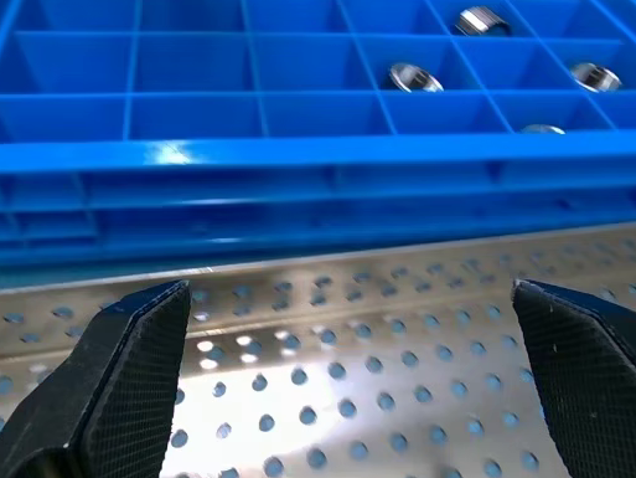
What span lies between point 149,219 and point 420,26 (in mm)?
216

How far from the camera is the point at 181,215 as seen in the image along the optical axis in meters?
0.186

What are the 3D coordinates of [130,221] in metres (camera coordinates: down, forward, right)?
(-0.007, 0.183, -0.071)

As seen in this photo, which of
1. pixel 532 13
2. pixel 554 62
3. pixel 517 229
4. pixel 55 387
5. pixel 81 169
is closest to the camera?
pixel 55 387

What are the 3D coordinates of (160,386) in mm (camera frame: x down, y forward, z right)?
(24, 79, -26)

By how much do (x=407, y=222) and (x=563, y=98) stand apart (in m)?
0.117

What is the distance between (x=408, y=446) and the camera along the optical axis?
0.562ft

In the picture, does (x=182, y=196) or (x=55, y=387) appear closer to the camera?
(x=55, y=387)

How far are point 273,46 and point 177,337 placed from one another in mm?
201

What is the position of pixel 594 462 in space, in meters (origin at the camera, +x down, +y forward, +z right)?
(0.034, 0.076, 0.042)

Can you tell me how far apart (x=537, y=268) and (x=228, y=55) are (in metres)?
0.181

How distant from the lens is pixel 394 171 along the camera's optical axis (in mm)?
189

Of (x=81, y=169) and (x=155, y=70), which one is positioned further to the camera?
(x=155, y=70)

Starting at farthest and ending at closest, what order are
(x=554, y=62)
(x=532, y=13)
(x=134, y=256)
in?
(x=532, y=13) → (x=554, y=62) → (x=134, y=256)

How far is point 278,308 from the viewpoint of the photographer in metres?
0.185

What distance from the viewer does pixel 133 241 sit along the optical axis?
0.183 meters

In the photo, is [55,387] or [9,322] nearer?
[55,387]

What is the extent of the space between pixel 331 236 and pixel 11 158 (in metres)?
0.118

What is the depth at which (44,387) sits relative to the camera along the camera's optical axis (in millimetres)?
60

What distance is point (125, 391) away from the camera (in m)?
0.065

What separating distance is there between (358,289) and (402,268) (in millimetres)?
19

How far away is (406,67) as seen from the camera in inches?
10.27

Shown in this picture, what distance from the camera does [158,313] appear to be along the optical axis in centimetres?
8.0
